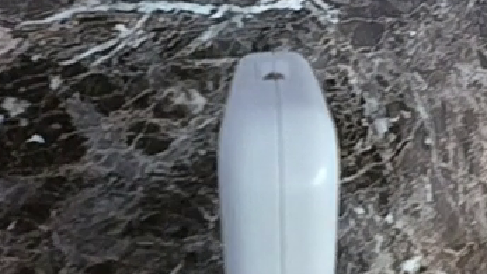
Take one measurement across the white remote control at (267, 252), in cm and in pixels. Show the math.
Actual size ≈ 1.5 cm
Edge pixels: (225, 252), (334, 252)
Size in pixels = 334 - 225 = 109 px
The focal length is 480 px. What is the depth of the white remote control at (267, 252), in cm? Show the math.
Depth = focal length * actual size / size in pixels = 480 * 1.5 / 109 = 6.6 cm
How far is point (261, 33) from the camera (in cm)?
24.4
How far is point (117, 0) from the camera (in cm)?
20.9
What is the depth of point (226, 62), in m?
0.229
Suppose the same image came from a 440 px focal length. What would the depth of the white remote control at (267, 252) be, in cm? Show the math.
Depth = focal length * actual size / size in pixels = 440 * 1.5 / 109 = 6.1 cm
